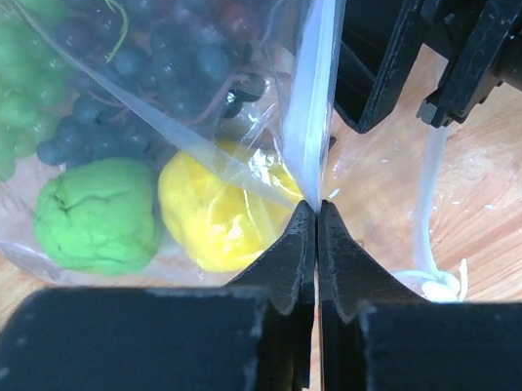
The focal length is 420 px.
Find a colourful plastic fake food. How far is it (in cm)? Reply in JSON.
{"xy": [94, 224], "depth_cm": 21.9}
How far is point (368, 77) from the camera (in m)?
0.158
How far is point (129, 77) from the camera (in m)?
0.249
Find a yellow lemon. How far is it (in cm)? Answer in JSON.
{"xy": [223, 222], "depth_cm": 20.8}
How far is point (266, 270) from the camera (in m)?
0.085
